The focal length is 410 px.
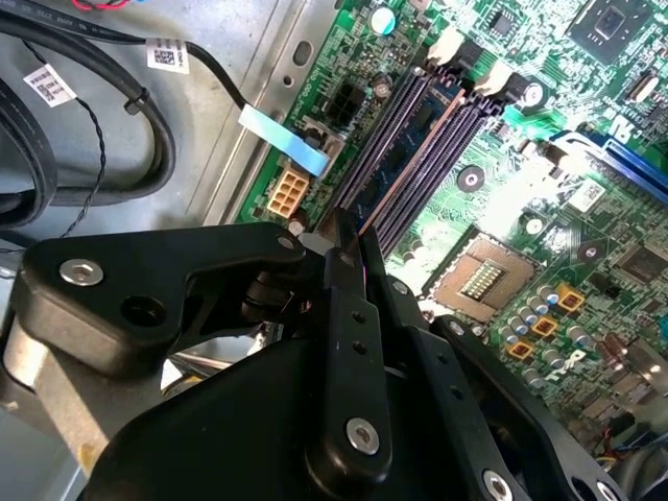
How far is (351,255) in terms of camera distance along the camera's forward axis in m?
0.13

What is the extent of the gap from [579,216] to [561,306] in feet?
0.16

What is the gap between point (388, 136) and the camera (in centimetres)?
15.8

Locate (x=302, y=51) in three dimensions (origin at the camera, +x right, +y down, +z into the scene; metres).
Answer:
(-0.012, -0.076, 0.157)

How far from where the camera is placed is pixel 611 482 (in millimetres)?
80

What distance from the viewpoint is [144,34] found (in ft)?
0.49

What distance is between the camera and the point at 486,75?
5.50 inches

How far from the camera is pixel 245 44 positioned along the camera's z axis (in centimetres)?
15.9

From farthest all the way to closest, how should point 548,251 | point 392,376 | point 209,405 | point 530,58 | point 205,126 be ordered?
point 548,251 > point 205,126 > point 530,58 > point 392,376 > point 209,405

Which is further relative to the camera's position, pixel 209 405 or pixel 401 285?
pixel 401 285

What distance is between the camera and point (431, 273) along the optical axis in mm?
197

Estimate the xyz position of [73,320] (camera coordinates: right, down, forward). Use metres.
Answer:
(-0.041, 0.011, 0.064)

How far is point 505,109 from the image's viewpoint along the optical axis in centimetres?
16.1

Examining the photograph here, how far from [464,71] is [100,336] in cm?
13.3

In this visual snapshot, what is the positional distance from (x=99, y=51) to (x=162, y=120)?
0.03 m

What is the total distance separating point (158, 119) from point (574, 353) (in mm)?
242

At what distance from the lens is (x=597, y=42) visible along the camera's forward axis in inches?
5.94

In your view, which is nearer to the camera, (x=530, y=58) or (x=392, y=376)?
(x=392, y=376)

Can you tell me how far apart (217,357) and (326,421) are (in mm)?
184

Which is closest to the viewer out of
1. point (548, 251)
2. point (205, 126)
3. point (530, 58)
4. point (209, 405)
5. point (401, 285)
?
point (209, 405)

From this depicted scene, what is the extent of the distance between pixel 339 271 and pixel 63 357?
0.07m

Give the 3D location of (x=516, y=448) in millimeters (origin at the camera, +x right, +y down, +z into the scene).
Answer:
(40, 43, 90)

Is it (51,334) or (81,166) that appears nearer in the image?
(51,334)
